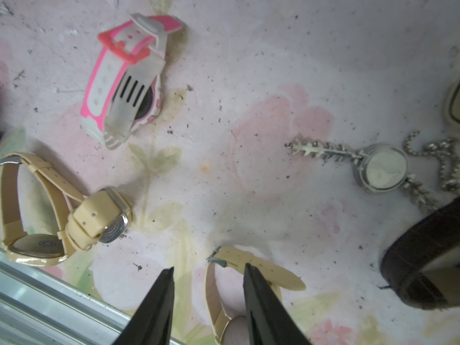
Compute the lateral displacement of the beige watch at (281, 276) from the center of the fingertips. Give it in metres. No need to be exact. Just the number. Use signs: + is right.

+0.04

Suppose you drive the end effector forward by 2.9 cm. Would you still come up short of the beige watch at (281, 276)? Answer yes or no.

No

